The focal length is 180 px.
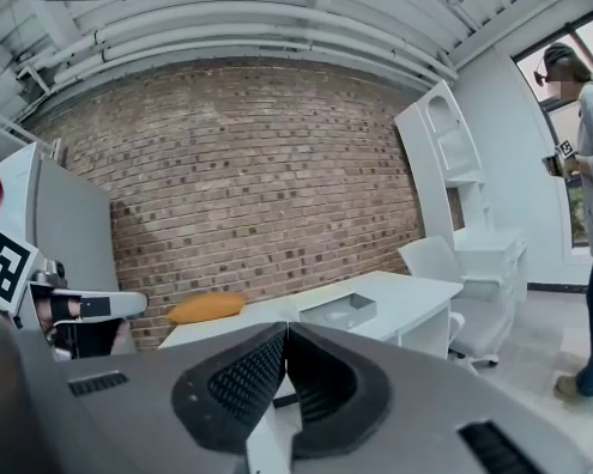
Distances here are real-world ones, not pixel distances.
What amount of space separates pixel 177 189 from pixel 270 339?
1077 millimetres

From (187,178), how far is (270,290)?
797mm

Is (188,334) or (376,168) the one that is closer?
(188,334)

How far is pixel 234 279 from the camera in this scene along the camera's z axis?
0.94 m

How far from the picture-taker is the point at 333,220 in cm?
112.9

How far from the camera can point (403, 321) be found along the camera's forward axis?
0.50m

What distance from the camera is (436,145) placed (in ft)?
3.38

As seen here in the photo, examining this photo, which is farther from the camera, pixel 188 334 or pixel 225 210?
pixel 225 210

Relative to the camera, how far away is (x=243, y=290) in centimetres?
95.6

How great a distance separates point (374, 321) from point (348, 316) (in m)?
0.11

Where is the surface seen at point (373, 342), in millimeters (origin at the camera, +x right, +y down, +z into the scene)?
(38, 52, 78)

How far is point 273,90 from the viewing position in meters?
1.08

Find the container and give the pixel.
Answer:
[342,313]

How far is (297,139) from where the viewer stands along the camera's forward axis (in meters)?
1.10

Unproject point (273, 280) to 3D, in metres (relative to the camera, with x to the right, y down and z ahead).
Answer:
(-0.128, 0.250, 1.006)

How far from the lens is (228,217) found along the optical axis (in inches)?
37.57

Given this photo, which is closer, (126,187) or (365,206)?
(126,187)

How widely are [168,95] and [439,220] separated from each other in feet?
6.90
